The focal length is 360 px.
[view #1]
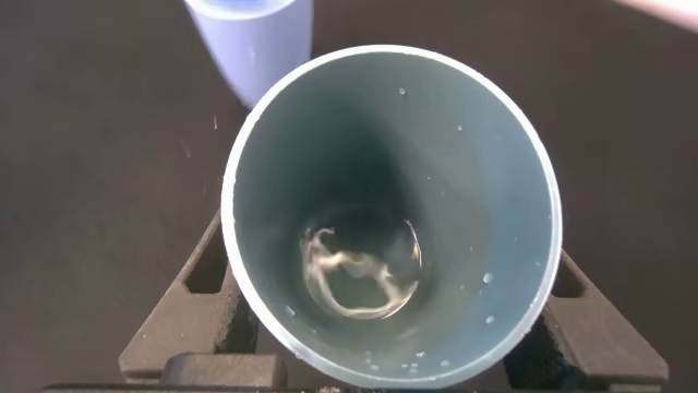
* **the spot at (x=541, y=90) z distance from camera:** 30.0 centimetres
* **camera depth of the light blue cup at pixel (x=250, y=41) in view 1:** 20.5 centimetres
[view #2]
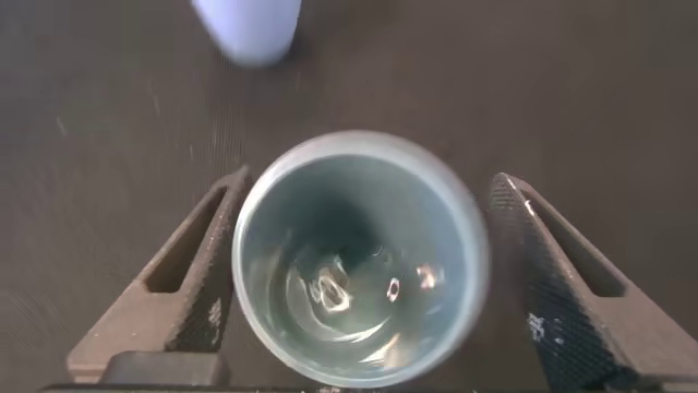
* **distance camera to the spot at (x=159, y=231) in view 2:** 19.9 centimetres
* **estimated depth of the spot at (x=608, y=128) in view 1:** 28.6 centimetres
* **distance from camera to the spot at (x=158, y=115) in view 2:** 22.3 centimetres
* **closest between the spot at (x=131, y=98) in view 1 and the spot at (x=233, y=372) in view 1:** The spot at (x=233, y=372) in view 1
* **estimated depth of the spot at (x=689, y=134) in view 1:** 28.9 centimetres
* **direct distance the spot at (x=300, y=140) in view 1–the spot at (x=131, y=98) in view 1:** 23.7 centimetres
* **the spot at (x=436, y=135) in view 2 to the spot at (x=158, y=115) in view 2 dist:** 17.9 centimetres
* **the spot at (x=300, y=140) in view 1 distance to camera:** 11.2 centimetres
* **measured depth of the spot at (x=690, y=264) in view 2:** 21.5 centimetres
